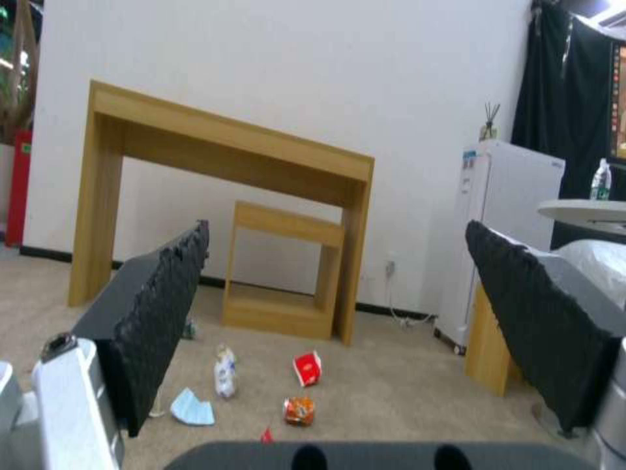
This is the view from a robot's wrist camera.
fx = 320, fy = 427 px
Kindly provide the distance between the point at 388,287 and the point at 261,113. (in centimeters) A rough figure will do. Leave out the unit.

131

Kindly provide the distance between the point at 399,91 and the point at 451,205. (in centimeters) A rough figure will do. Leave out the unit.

77

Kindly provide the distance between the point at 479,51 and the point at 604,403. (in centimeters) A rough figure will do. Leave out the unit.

279

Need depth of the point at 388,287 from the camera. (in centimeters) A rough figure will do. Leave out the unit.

235

